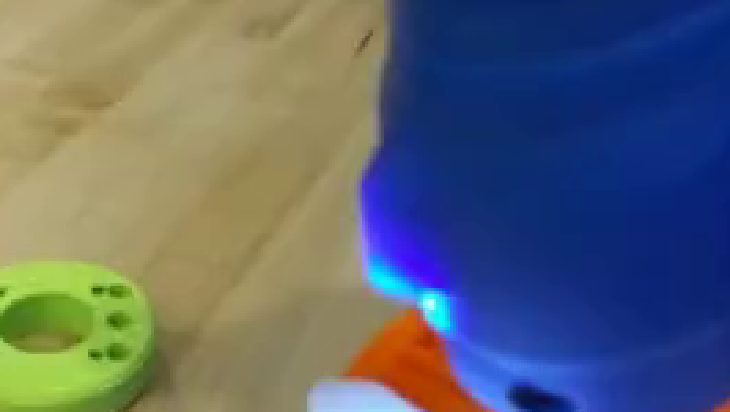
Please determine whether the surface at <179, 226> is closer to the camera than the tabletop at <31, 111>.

yes

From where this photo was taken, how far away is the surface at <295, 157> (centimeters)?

55.6 cm

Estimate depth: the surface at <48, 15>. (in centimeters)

68.1 cm

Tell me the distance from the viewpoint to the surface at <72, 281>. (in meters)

0.409 m

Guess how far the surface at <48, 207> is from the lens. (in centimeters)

48.9 cm

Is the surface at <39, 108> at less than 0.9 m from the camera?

yes

